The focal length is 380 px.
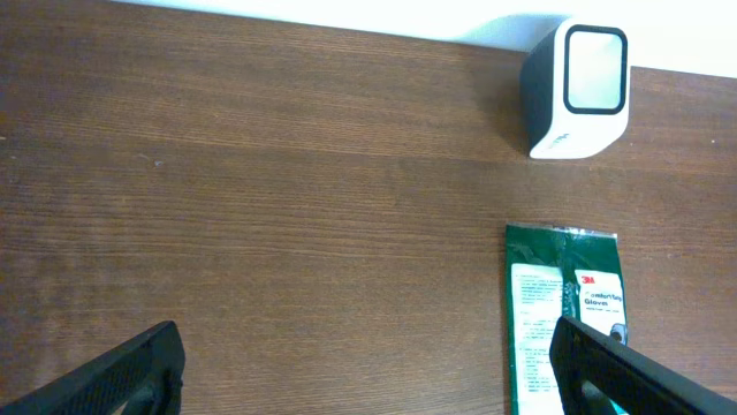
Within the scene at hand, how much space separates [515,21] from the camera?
1.348 feet

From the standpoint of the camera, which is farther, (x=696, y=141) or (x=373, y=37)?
(x=696, y=141)

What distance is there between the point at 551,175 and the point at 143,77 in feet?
1.432

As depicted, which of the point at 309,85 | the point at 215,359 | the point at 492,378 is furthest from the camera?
the point at 309,85

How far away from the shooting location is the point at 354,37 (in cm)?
41.5

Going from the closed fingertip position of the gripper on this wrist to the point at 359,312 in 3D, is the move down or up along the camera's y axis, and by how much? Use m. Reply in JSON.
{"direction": "down", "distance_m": 0.061}

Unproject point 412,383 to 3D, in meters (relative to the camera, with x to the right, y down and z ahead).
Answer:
(0.038, 0.157, 0.334)

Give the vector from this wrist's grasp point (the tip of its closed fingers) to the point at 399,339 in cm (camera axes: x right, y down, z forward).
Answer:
(2.7, 8.6, 24.6)

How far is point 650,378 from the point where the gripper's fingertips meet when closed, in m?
0.059

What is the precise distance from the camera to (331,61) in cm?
40.2

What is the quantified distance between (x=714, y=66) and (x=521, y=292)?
431 millimetres

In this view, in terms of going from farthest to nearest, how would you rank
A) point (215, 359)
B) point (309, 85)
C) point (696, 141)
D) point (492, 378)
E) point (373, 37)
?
point (696, 141)
point (373, 37)
point (309, 85)
point (492, 378)
point (215, 359)

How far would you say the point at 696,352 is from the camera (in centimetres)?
40.0

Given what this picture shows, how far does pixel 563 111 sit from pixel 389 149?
174 mm

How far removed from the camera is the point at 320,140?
1.236 ft

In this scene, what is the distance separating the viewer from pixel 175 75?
36.4 centimetres

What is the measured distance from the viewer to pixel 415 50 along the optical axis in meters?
0.427

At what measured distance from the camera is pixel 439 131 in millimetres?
406

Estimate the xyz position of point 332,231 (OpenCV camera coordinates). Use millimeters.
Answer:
(-36, 21, 355)

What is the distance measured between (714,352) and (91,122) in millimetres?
675

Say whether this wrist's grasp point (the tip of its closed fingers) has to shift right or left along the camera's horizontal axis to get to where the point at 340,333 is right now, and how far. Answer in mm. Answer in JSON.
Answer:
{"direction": "left", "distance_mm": 26}

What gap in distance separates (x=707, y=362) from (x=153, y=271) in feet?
1.857

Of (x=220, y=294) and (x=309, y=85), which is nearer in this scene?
(x=220, y=294)

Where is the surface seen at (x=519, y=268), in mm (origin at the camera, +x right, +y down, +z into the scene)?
(153, 61, 381)

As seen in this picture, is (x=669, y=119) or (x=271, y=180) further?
(x=669, y=119)

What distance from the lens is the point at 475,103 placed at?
0.425m

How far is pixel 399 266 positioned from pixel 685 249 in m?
0.349
